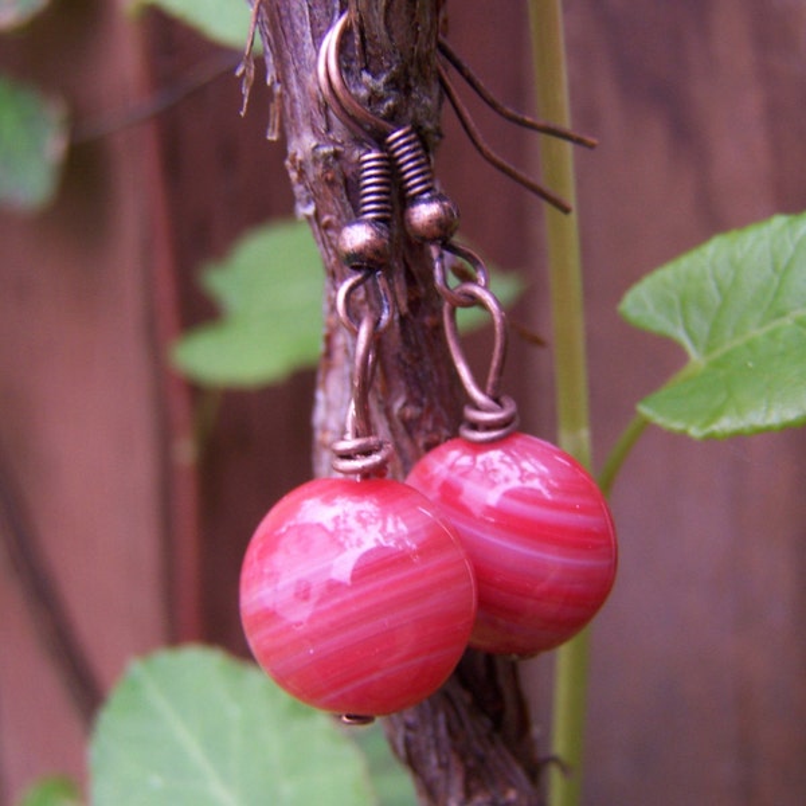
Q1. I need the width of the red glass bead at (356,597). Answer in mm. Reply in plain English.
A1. A grasp on the red glass bead at (356,597) requires a jaw opening of about 14mm.

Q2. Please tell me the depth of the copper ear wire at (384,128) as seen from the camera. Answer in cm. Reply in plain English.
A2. In this image, the depth of the copper ear wire at (384,128) is roughly 7.8cm.

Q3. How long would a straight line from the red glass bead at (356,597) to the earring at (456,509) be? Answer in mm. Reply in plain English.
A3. Straight-line distance, the red glass bead at (356,597) to the earring at (456,509): 9mm.

